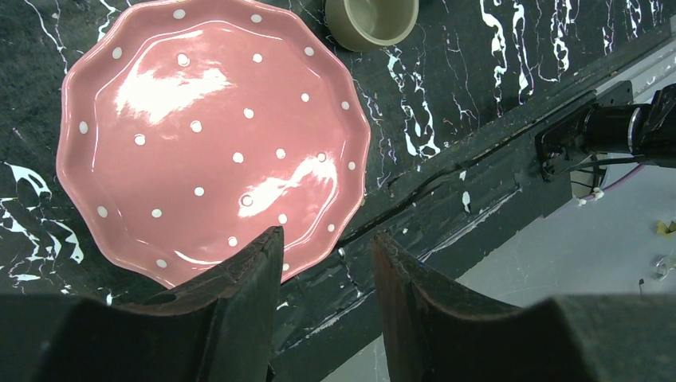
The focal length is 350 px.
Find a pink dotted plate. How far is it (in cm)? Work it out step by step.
Position in the image: (217, 131)
Endpoints: (59, 143), (367, 143)
Size in pixels = 367 - 59 = 308 px
Real size ≈ 19.4 cm
Distance = focal length * real size / size in pixels = 350 * 19.4 / 308 = 22.0 cm
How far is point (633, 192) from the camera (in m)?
0.554
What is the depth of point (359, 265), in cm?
35.7
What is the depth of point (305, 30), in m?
0.235
